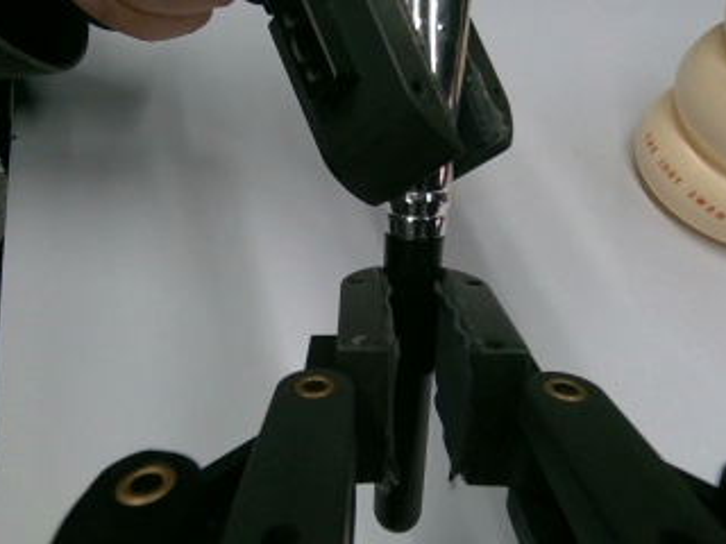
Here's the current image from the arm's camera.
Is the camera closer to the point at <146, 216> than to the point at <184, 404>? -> no
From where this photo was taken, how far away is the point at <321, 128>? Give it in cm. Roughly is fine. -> 9 centimetres
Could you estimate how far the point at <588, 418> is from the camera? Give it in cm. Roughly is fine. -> 6 centimetres
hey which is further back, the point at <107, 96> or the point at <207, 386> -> the point at <107, 96>
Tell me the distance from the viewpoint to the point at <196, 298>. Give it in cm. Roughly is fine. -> 19 centimetres
